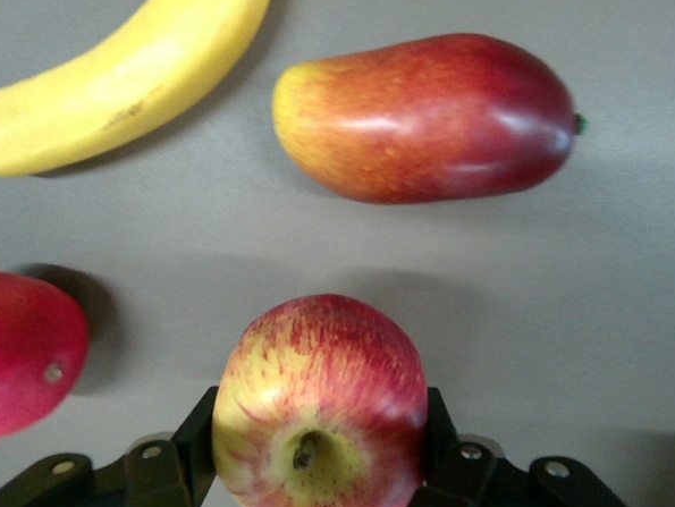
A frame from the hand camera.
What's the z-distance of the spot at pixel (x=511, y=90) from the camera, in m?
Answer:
Its depth is about 0.153m.
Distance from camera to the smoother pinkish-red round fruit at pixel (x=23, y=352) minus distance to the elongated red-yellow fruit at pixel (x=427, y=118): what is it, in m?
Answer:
It's 0.037m farther away.
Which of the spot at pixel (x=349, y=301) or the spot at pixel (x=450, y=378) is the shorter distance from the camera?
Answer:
The spot at pixel (x=349, y=301) is closer to the camera.
